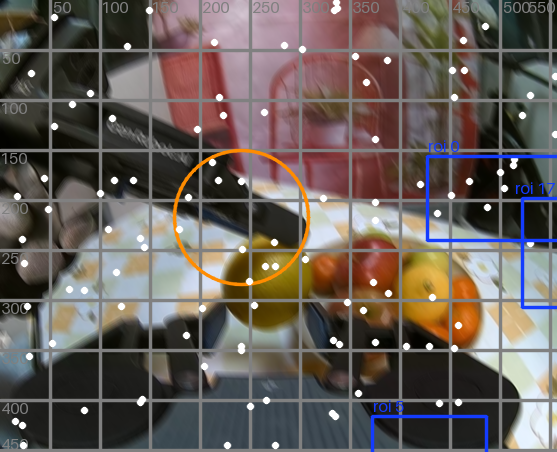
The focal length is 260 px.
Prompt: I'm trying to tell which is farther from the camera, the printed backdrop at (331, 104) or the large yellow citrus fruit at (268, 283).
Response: the printed backdrop

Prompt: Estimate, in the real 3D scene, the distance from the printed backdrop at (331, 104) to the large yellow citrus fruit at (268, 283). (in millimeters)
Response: approximately 842 millimeters

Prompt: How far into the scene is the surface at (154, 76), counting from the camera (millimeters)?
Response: approximately 920 millimeters

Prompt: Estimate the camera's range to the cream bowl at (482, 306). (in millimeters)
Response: approximately 174 millimeters

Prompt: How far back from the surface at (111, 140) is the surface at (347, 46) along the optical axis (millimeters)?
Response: approximately 578 millimeters

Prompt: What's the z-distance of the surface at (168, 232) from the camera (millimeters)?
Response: approximately 438 millimeters

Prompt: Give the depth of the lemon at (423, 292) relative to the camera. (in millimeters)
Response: approximately 170 millimeters

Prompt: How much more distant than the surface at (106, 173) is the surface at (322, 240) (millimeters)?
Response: approximately 245 millimeters

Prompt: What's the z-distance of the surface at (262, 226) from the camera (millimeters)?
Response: approximately 128 millimeters

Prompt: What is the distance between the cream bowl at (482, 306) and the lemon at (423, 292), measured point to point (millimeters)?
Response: approximately 84 millimeters

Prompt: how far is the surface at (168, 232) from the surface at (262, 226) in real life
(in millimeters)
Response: approximately 355 millimeters

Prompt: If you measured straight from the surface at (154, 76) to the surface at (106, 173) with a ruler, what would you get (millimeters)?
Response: approximately 1168 millimeters

